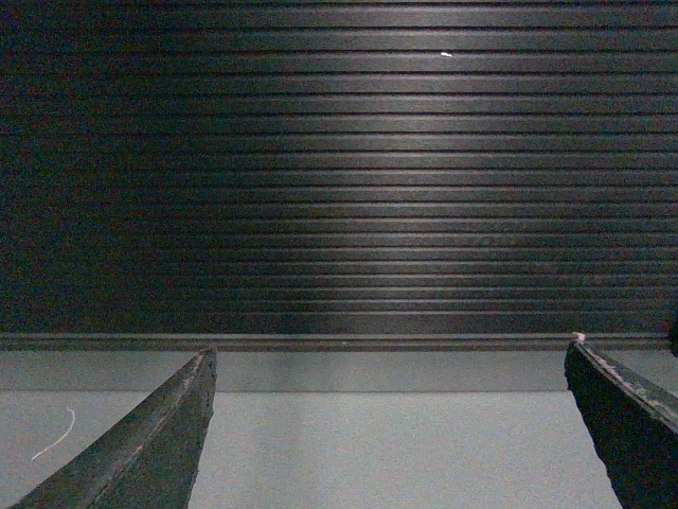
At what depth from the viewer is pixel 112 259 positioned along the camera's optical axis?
59.1 cm

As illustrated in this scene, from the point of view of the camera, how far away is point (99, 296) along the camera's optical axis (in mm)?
612

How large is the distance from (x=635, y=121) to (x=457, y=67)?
0.752 feet

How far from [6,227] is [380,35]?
54.1cm

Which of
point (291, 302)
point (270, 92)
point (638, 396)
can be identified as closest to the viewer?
point (638, 396)

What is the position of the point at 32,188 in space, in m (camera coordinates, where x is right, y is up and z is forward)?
(-0.403, 0.095, 0.539)

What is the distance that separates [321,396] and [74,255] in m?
0.41

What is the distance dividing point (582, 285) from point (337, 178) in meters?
0.38

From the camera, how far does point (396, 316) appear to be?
0.63 m

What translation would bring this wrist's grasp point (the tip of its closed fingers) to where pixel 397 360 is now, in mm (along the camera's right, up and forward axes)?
(67, -128, 558)

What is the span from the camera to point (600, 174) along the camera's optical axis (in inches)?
21.24

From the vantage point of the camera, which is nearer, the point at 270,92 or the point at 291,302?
the point at 270,92

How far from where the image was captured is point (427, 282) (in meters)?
0.62

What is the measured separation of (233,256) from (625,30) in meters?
0.54

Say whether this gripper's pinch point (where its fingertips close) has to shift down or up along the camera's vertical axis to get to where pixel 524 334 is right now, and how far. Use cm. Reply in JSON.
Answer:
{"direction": "down", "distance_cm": 8.5}

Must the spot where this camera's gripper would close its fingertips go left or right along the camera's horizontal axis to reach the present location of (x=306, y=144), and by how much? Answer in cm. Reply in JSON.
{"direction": "left", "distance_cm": 6.0}

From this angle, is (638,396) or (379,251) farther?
(379,251)

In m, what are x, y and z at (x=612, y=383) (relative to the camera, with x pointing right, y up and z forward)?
(0.051, -0.023, 0.082)

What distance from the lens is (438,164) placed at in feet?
1.76

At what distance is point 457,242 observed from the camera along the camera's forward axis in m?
0.59

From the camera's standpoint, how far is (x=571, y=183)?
21.42 inches

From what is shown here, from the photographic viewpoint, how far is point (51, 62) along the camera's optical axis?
1.568ft

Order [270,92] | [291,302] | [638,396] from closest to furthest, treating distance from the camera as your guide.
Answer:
[638,396], [270,92], [291,302]

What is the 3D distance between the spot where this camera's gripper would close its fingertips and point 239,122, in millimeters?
472

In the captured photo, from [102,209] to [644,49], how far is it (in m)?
0.68

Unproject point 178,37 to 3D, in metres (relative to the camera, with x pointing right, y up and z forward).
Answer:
(-0.188, 0.249, 0.468)

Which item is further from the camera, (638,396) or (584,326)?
(584,326)
